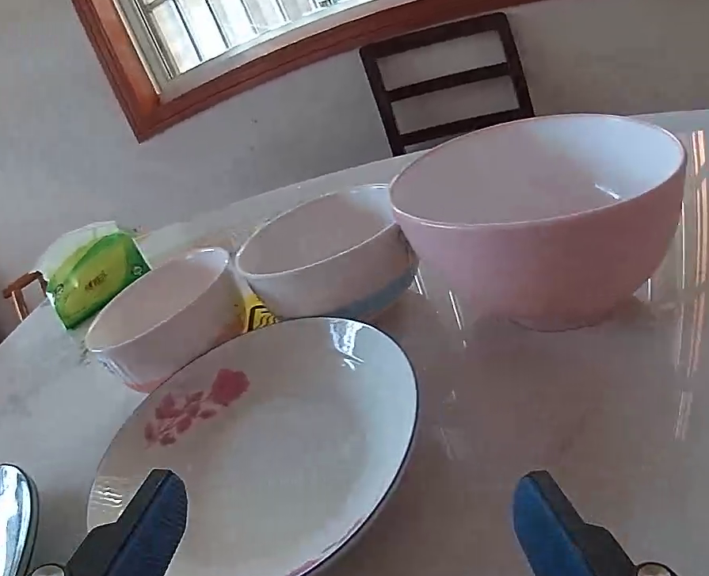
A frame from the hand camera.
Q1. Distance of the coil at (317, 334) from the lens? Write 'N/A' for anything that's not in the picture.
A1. N/A

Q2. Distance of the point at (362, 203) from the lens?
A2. 0.33 m

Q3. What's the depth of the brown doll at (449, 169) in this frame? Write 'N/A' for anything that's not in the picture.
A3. N/A

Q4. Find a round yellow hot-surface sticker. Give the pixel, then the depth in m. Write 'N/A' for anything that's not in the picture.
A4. N/A

